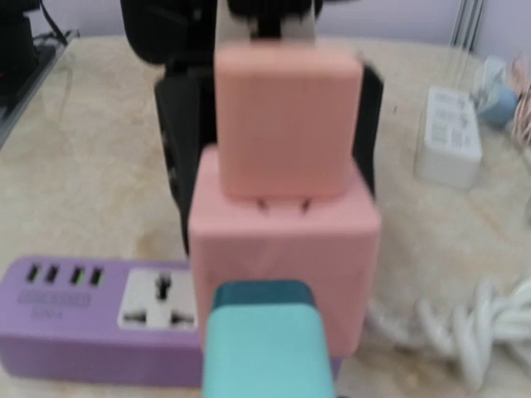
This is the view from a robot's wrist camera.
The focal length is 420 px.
Quick one: is the pink cube socket at 288,95 under 0.9 inches wide? Answer yes or no. no
What is the distance between the purple power strip at 61,333 and the pink cube socket at 288,95, measured point to point in inches? 5.1
What's the depth of the purple power strip at 61,333 in this frame in inches? 6.2
